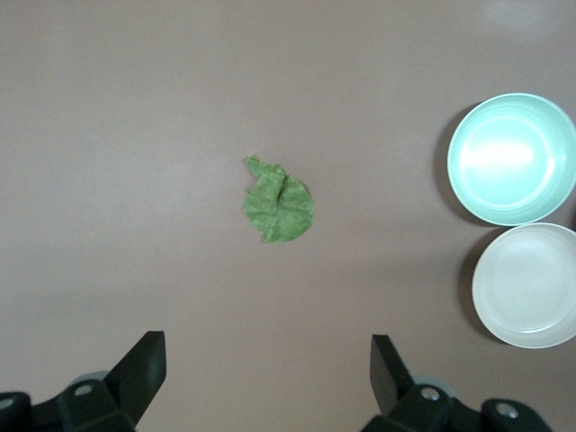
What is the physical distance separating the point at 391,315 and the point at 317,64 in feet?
1.366

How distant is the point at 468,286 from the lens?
1.841 ft

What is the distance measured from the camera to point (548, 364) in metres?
0.568

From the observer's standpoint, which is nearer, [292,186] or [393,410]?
[393,410]

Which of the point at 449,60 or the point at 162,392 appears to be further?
the point at 162,392

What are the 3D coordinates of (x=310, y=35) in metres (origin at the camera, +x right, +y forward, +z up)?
(0.031, 0.536, 0.285)

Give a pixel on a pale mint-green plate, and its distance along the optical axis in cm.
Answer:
[513,157], 53.9 cm

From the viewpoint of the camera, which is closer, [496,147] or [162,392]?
[496,147]

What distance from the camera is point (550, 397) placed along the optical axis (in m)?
0.571

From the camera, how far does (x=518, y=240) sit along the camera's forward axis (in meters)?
0.547

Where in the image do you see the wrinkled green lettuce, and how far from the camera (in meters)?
(280, 202), 0.549 meters

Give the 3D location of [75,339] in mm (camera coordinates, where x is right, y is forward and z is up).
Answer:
(-361, 579, -201)

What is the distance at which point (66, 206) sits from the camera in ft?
1.844

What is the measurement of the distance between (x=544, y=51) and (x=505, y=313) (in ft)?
1.354

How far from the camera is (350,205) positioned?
1.821 feet

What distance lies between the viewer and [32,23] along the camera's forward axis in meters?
0.542

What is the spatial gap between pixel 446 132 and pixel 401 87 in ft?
0.327

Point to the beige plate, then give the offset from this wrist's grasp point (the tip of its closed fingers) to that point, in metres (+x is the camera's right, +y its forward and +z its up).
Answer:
(526,283), offset (0.388, 0.388, -0.040)

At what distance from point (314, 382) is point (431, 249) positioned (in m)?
0.290

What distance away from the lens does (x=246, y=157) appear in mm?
552
